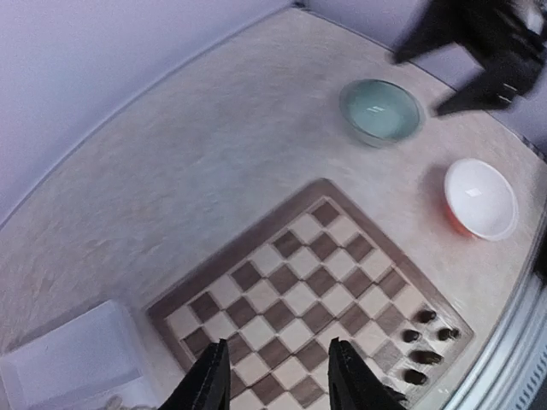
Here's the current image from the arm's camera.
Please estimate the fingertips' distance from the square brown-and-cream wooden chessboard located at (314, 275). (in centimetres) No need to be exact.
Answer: 25 cm
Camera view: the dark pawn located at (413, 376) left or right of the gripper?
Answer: Right
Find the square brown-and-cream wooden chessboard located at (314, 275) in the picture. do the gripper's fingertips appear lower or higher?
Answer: Lower
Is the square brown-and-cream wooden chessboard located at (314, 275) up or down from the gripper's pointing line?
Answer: Down
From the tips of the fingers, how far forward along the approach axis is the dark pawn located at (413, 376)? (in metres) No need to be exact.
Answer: 0.09 m
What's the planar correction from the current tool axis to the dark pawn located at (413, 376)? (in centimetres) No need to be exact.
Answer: Right 15 cm / down 19 cm
